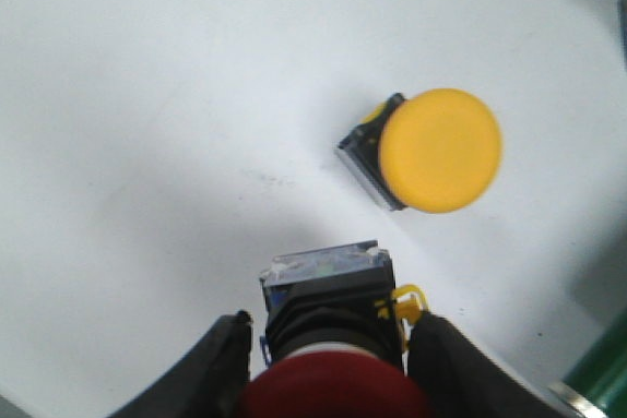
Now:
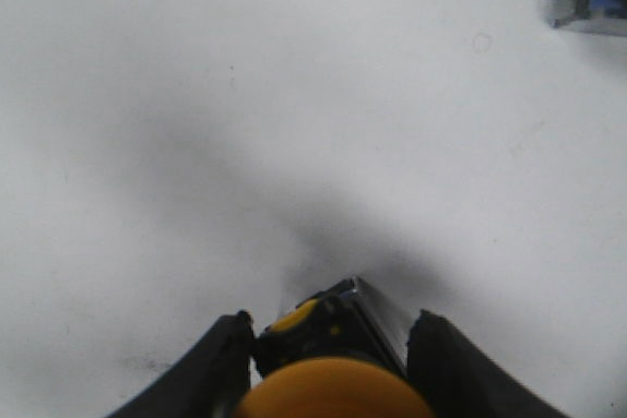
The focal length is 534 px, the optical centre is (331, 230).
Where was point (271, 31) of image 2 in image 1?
out of view
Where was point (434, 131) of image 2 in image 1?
[455, 28]
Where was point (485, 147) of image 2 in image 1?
[489, 43]
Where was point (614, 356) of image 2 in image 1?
[575, 205]
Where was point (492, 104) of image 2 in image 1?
[494, 13]
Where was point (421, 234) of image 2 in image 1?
hidden
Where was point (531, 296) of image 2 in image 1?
[517, 153]
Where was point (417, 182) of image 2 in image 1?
[443, 63]
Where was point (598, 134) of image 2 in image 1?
[563, 42]
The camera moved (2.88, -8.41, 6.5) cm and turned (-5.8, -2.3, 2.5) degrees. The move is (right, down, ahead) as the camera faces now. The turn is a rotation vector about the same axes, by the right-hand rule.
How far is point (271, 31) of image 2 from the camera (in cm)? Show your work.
Match in image 1: out of view, so can't triangulate
Depth ≈ 14.3 cm
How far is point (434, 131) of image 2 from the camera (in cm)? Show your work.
Match in image 1: (455, 28)
Lens distortion: small
Corrected for the turn = (455, 28) rotated by (5.8, 2.3, -2.5) degrees = (473, -45)
Shift in y = -45 - 131 = -176 px
Pixels from centre = -45 - 230 = -275 px
Depth = (focal length · move down - pixels from centre · move ahead) / shift = (534 · (-8.41) - (-275) · 6.5) / (-176) = (-4490.94 - (-1787.5)) / (-176) = -2703.44 / (-176) = 15.4 cm
